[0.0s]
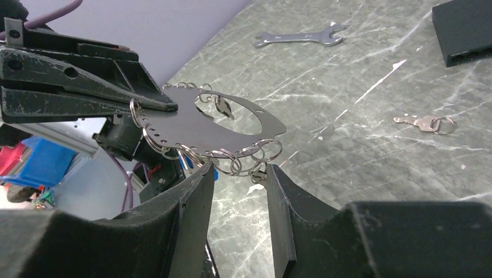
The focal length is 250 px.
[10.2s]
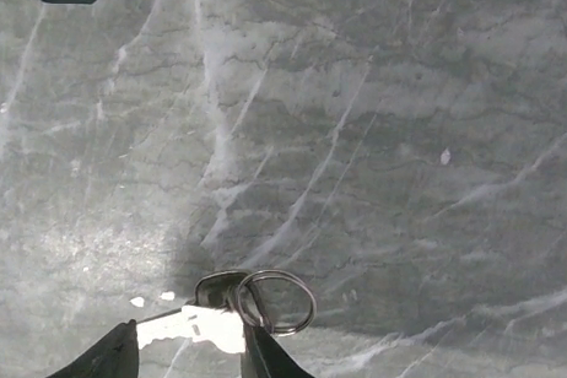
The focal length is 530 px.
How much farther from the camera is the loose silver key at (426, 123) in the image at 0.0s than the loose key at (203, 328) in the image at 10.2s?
15.6 centimeters
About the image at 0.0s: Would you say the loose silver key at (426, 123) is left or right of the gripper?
right
